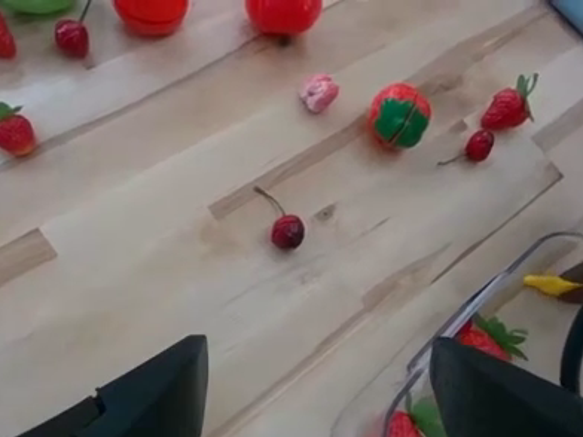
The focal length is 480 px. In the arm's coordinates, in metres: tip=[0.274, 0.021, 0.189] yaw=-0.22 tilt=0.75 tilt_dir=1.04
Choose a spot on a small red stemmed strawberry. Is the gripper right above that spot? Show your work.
Small red stemmed strawberry: pixel (70, 28)
Going straight down, the gripper lands at: (207, 415)
Error right in the image ≈ -0.110 m
Error up in the image ≈ 0.248 m
Image right, in the arm's axes = (cos(yaw), sin(yaw)) = (cos(-0.22), sin(-0.22)) = (0.976, -0.218)
Image up, in the arm's axes = (-sin(yaw), cos(yaw)) = (0.218, 0.976)
Move = error right * image right + error up * image up = -0.110 * (0.976, -0.218) + 0.248 * (0.218, 0.976) = (-0.053, 0.266) m
New position = tip + move = (0.274, 0.021) + (-0.053, 0.266) = (0.221, 0.287) m
Distance to move = sqrt((-0.053)^2 + 0.266^2) = 0.271 m
Lined up (within 0.02 m)? 0.271 >= 0.02, so no
